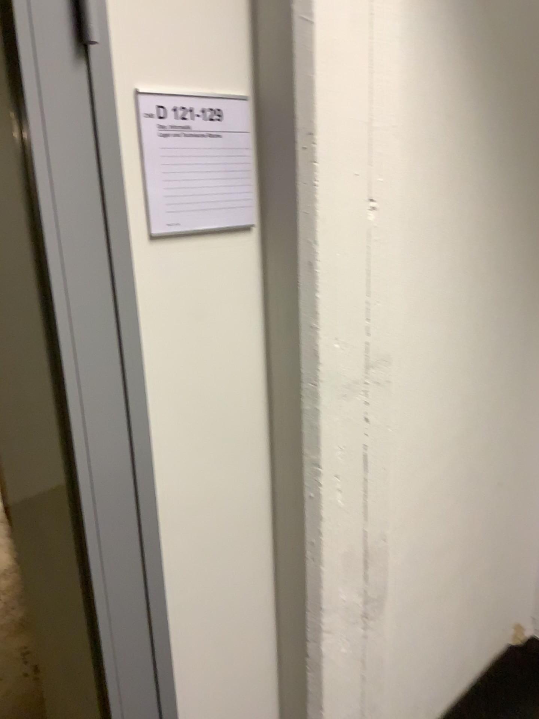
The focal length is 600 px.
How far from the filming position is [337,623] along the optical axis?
132 cm

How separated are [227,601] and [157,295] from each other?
670 millimetres

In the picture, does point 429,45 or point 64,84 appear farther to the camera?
point 429,45

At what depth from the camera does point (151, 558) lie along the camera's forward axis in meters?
1.07

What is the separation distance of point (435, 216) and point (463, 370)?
42 centimetres

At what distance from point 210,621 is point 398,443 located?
559mm

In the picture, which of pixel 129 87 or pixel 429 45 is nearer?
pixel 129 87

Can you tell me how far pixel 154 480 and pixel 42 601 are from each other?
3.19 feet

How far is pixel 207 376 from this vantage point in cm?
109

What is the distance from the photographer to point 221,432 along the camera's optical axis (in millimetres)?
1142

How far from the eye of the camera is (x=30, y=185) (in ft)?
2.84

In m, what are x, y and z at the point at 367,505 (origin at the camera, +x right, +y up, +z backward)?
(0.22, -0.34, -1.31)

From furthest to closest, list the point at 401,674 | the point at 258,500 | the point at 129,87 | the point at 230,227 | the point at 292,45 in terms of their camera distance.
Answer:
the point at 401,674, the point at 258,500, the point at 230,227, the point at 292,45, the point at 129,87

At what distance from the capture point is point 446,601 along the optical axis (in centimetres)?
171

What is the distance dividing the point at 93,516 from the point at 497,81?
1270 mm

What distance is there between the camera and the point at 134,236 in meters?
0.94

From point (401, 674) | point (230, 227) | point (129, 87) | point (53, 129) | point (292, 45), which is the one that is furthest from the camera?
point (401, 674)

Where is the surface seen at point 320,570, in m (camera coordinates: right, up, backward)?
(0.11, -0.45, -1.23)

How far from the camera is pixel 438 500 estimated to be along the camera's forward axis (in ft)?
5.13

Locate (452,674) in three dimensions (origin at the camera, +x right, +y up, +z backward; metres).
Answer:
(0.56, -0.99, -1.83)

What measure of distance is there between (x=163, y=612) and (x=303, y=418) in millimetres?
446

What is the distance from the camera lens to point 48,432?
1.38 m

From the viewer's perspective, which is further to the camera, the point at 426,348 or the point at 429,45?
the point at 426,348
